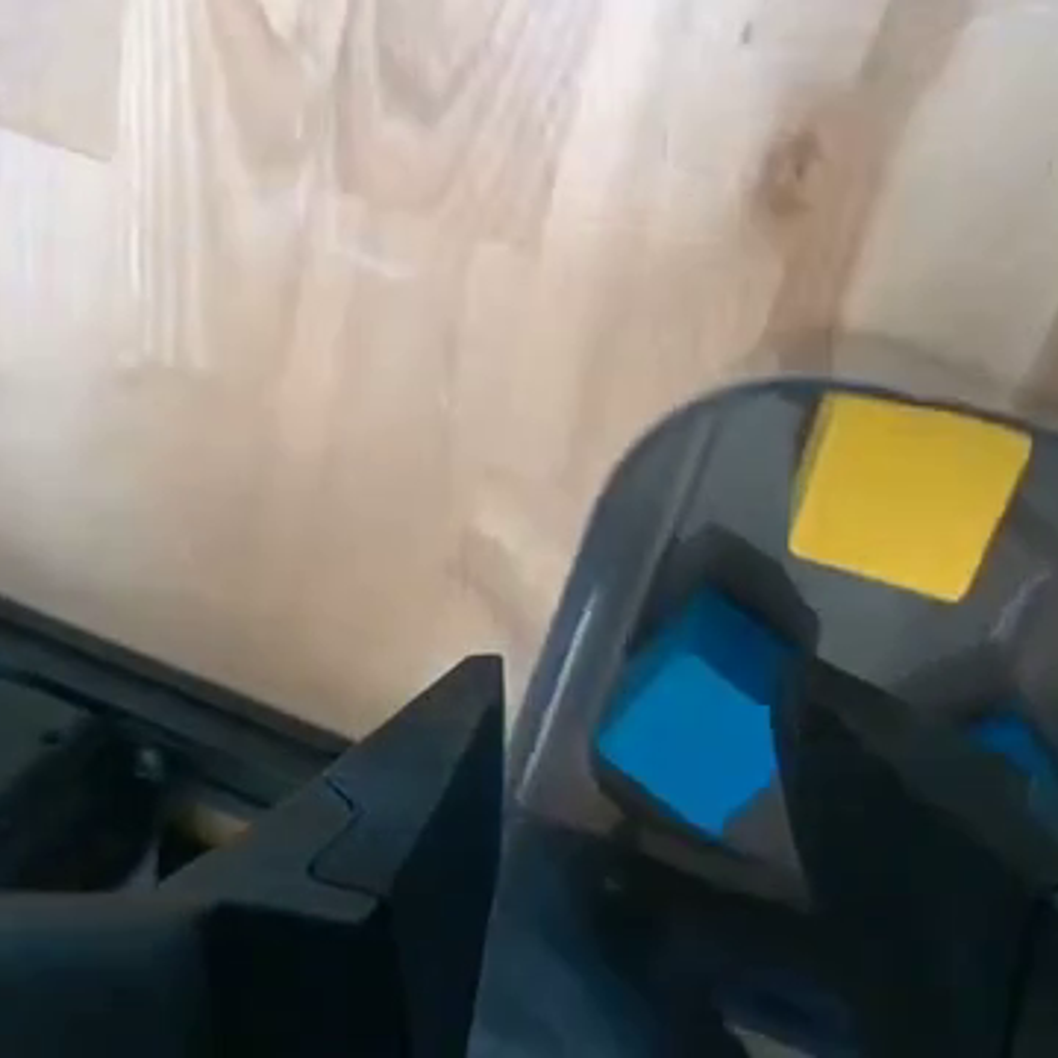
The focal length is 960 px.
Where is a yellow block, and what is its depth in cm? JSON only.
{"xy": [912, 492], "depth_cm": 15.2}
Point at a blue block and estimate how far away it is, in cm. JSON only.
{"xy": [686, 733], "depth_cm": 18.2}
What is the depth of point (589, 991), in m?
0.213
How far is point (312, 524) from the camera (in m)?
0.223
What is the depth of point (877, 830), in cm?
7.7
